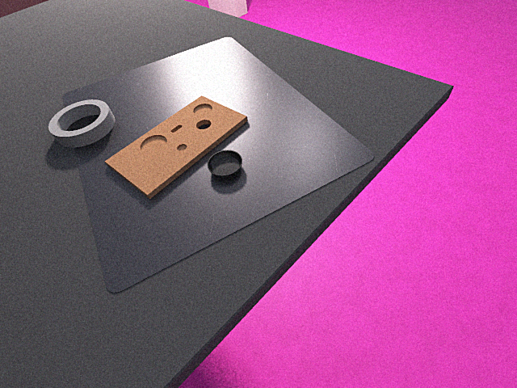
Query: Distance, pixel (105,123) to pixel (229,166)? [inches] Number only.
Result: 10
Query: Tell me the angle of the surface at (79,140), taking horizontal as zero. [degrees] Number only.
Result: 90
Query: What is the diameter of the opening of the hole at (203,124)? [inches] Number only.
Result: 1
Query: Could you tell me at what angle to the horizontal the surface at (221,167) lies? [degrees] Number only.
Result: 0
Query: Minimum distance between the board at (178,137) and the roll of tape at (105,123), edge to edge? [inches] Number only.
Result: 3
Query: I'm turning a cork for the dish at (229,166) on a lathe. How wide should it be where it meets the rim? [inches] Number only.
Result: 2
